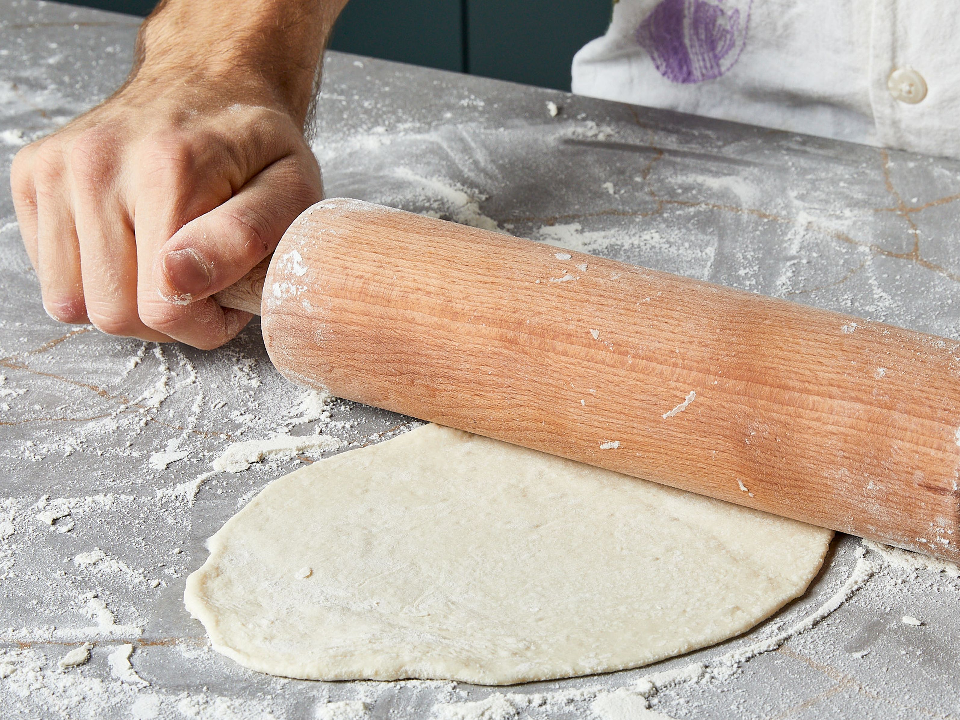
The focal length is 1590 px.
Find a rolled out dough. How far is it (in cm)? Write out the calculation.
Pixel: (486, 568)
Edges: (190, 577), (818, 563)
Size in pixels = √((818 - 190)² + (577 - 563)²) = 628 px
True size ≈ 21.2 cm
Depth = focal length × true size / size in pixels = 1590 × 21.2 / 628 = 53.7 cm
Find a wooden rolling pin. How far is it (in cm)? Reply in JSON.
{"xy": [657, 378], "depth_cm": 54.3}
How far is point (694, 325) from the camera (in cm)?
54.7
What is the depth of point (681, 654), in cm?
50.5
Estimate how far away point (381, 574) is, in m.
0.532
